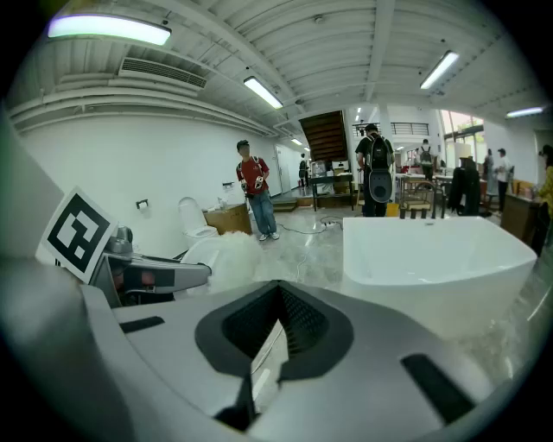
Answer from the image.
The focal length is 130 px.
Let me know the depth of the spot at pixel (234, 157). ~296 cm
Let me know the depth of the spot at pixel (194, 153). ~205 cm
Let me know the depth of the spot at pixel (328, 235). ~194 cm
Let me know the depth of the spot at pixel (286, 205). ~388 cm
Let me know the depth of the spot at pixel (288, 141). ~551 cm
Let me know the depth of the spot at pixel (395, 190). ~262 cm
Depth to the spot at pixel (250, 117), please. ~294 cm
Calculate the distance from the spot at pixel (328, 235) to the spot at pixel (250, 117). ~347 cm
